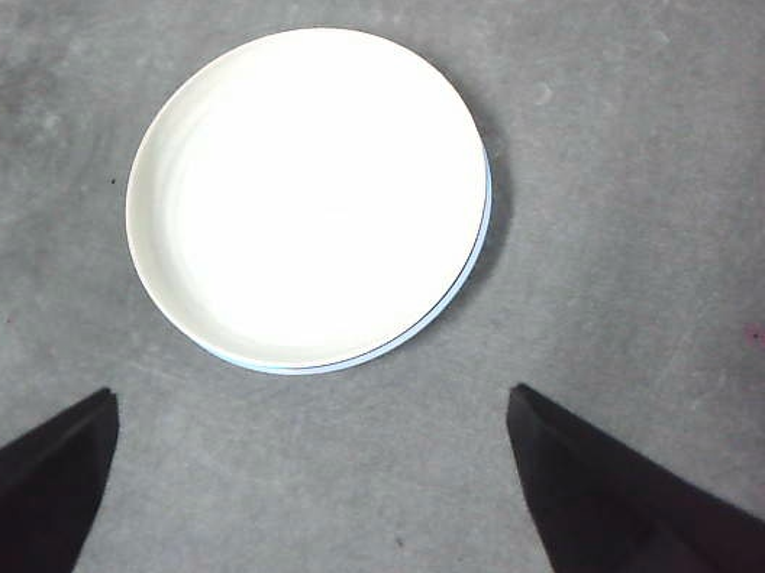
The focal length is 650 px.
the white plate at 304,196 span across: 20.3 cm.
closer one (the white plate at 304,196, the blue plate at 483,217): The blue plate.
